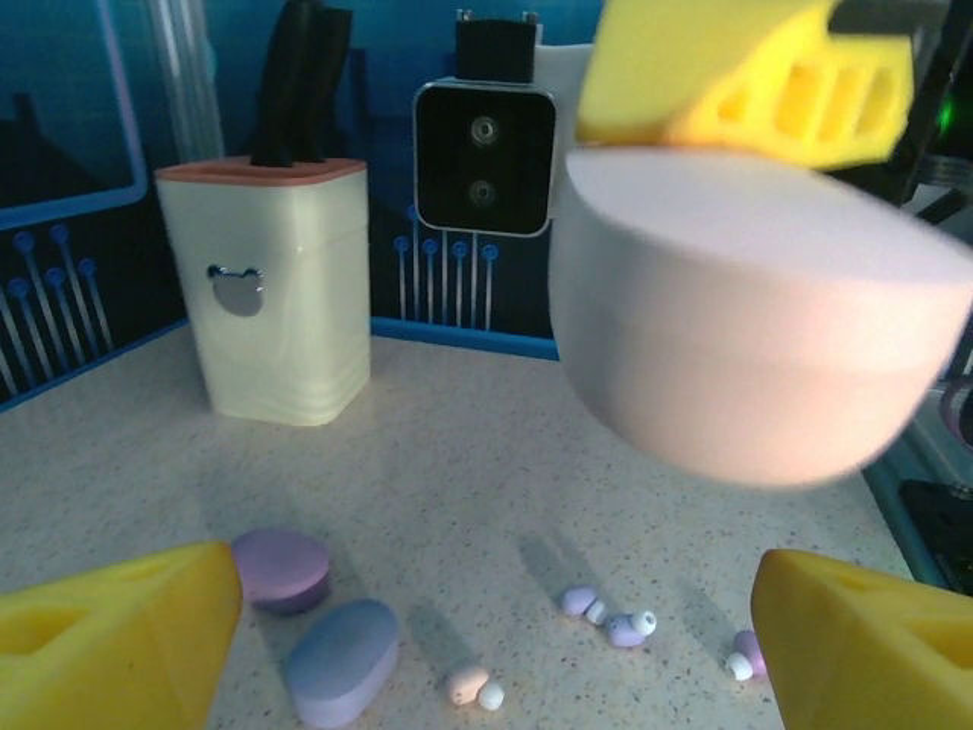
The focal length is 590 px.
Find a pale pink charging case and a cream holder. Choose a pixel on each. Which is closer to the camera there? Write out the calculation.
Pale pink charging case: at (745, 335), depth ≈ 4.9 cm
Cream holder: at (282, 289), depth ≈ 44.1 cm
Compare the depths: 4.9 < 44.1
Closer: pale pink charging case
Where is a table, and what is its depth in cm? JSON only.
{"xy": [456, 457], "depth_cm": 46.3}
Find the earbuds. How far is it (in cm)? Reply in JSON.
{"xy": [628, 634], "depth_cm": 30.2}
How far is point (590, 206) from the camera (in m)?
0.058
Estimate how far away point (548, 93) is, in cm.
16.3
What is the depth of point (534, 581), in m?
0.347
